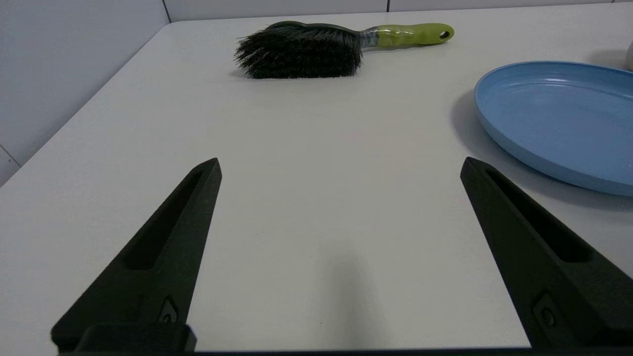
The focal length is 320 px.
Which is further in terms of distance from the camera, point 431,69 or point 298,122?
point 431,69

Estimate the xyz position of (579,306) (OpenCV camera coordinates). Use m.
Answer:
(0.054, 0.026, 0.066)

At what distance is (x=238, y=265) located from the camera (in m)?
0.206

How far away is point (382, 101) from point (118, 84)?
0.338m

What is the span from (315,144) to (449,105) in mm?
155

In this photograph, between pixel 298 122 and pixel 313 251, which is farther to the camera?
pixel 298 122

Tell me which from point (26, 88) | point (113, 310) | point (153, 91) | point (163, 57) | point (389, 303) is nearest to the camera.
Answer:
point (113, 310)

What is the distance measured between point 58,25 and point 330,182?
1.133 ft

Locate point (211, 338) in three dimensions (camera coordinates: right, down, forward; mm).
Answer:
(-60, 85, 173)

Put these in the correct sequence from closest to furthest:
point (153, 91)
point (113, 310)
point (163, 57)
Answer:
point (113, 310)
point (153, 91)
point (163, 57)

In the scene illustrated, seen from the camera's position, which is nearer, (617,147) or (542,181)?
(542,181)

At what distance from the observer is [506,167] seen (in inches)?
10.42

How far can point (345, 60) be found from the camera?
38.3 centimetres

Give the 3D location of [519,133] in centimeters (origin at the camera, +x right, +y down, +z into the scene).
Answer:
(18.2, -4.5, 29.2)

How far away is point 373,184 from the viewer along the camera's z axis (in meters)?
0.256

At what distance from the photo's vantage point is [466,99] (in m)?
0.349

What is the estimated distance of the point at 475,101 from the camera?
0.292m

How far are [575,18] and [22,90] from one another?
2.510ft

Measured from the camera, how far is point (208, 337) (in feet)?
0.568

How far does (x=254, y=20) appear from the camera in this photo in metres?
0.581

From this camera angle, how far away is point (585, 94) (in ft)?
1.088

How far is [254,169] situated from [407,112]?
0.170 m

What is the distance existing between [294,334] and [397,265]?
0.246 feet
